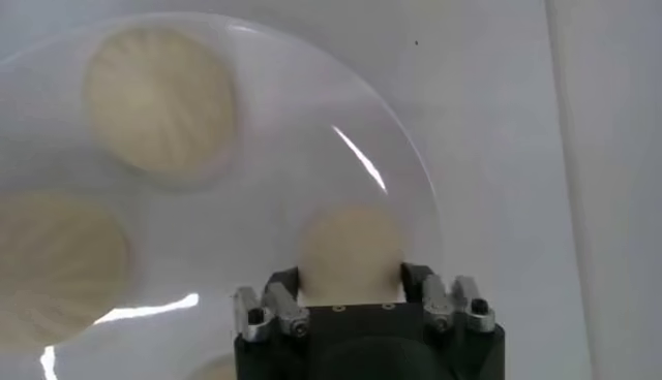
The camera is separated from the point at (x=531, y=233) by 0.306 m.
Looking through the camera, the point at (x=405, y=73) is about 0.277 m away.
As the crow flies, the point at (x=610, y=134) to the point at (x=405, y=73) is 0.204 m.
The distance of the point at (x=502, y=200) from the point at (x=531, y=233) is about 0.043 m.
The estimated depth of the point at (x=552, y=297) from the camera is 0.308 m.
Taking depth into account, the point at (x=641, y=254) and the point at (x=630, y=38) are 0.197 m apart.
Seen from the camera, the point at (x=610, y=134) lies at a depth of 0.312 m.
